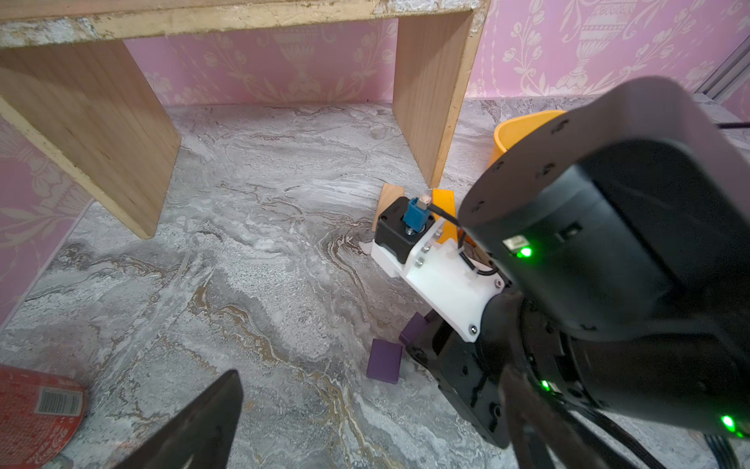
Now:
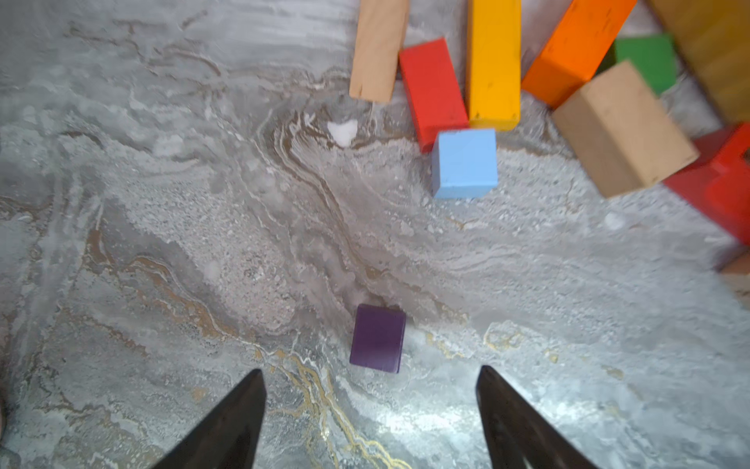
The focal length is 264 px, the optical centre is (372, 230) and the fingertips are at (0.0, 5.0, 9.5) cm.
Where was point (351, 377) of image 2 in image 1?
[364, 394]
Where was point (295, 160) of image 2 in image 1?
[339, 258]
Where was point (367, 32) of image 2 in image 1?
[383, 204]
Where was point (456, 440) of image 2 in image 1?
[436, 444]
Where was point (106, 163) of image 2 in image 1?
[222, 250]
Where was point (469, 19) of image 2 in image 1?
[431, 202]
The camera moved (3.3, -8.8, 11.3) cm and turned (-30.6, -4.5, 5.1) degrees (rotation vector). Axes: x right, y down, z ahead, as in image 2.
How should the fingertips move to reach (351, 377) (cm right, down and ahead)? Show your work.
Match in image 1: (364, 394)
Lens distortion: small
With the camera's turn undone = (364, 394) rotated by (30.6, 4.5, -5.1) degrees = (391, 235)
Parallax in y = 235 - 377 = -142 px
Pixels from centre = 235 - 230 = 5 px
Depth = (focal length * move down - pixels from centre * move ahead) / parallax = (264 * (-8.8) - 5 * 11.3) / (-142) = (-2323.2 - 56.5) / (-142) = -2379.7 / (-142) = 16.8 cm
Right of the camera ≈ -1.3 cm
Down from the camera ≈ 8.8 cm
From the fingertips = (right, down, depth) - fingertips = (-1.3, 8.8, 16.8) - (0.0, 5.0, 9.5) = (-1.3, 3.8, 7.3) cm
Between the fingers? no
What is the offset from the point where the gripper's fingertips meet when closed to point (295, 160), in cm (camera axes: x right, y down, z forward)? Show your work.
Match in image 1: (339, 258)
Lens distortion: small
With the camera's turn undone = (339, 258) rotated by (30.6, 4.5, -5.1) degrees = (354, 112)
Parallax in x = 354 - 295 = 59 px
Pixels from centre = 354 - 372 = -18 px
Depth = (focal length * move right - pixels from centre * move ahead) / parallax = (264 * 3.3 - (-18) * 11.3) / 59 = (871.2 - (-203.4)) / 59 = 1074.6 / 59 = 18.2 cm
Right of the camera ≈ -5.3 cm
Down from the camera ≈ -4.5 cm
From the fingertips = (right, down, depth) - fingertips = (-5.3, -4.5, 18.2) - (0.0, 5.0, 9.5) = (-5.3, -9.5, 8.7) cm
Between the fingers? no
